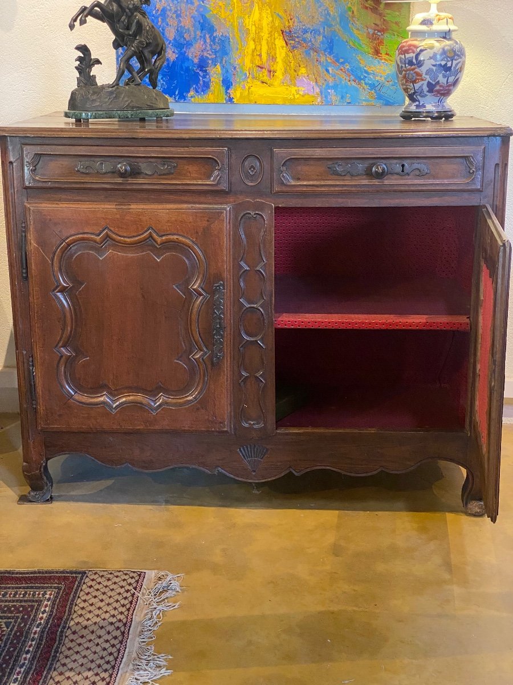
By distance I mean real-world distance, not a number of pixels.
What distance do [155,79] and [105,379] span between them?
0.88 metres

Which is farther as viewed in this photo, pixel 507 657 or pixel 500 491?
pixel 500 491

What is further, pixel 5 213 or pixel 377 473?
pixel 377 473

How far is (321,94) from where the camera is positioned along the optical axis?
251 centimetres

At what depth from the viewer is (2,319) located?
9.28 ft

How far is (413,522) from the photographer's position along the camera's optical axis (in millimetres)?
2094

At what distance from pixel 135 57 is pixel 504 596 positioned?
1726mm

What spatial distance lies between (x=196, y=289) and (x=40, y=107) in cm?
104

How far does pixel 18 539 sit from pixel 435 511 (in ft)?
3.59

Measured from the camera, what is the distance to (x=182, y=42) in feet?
8.16

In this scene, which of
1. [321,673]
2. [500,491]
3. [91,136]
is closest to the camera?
[321,673]

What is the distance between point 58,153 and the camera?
6.39ft

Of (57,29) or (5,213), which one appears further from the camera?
(57,29)

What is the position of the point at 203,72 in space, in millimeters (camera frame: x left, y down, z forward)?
(168, -848, 2506)

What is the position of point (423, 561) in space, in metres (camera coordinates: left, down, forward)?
(-0.40, 0.52, 1.90)

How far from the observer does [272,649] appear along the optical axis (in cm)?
159

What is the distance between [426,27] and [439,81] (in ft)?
0.48

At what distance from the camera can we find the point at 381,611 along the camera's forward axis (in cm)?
171

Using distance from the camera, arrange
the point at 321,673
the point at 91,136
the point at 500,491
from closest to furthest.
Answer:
1. the point at 321,673
2. the point at 91,136
3. the point at 500,491

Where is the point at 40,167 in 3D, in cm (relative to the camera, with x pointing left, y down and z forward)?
(53, -43, 196)

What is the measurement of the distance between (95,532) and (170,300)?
0.63 meters

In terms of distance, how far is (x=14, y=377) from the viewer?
112 inches

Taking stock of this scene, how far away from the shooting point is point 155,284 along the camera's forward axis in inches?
79.2
